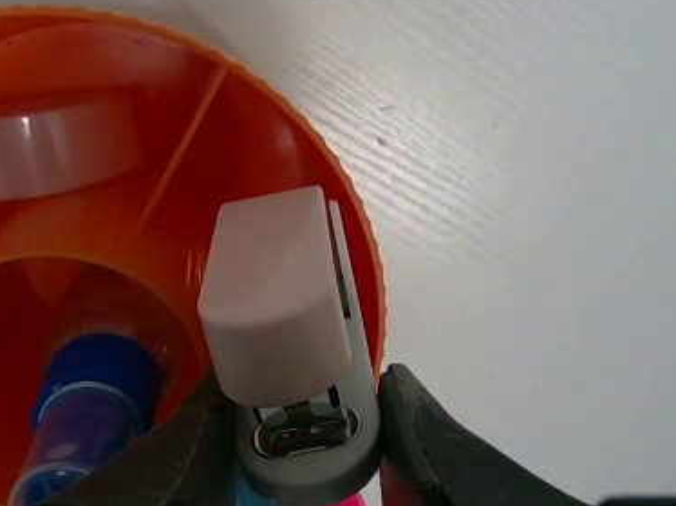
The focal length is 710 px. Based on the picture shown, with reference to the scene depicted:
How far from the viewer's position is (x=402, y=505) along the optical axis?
0.315 feet

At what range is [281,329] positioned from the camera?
0.343ft

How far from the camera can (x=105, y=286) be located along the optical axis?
156 mm

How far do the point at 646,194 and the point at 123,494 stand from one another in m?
0.26

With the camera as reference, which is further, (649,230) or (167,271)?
(649,230)

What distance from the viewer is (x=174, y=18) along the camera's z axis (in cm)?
23.3

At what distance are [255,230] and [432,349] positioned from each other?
17.4 centimetres

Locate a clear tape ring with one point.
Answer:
[33,140]

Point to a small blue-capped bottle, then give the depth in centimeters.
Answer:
[93, 382], 12.7 centimeters

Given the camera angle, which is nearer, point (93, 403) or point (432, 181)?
point (93, 403)

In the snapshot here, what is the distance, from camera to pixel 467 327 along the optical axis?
0.948 ft

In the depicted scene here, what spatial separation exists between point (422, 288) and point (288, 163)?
0.12 meters

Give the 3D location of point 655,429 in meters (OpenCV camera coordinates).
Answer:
(0.144, 0.080, 0.323)

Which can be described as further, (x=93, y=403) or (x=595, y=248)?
(x=595, y=248)

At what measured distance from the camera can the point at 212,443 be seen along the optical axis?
101mm

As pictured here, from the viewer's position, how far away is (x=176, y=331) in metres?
0.15

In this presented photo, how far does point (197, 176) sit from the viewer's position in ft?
0.59

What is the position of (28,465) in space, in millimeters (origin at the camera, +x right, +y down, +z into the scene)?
(-49, 34, 110)

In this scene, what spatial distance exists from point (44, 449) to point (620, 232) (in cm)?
24.0
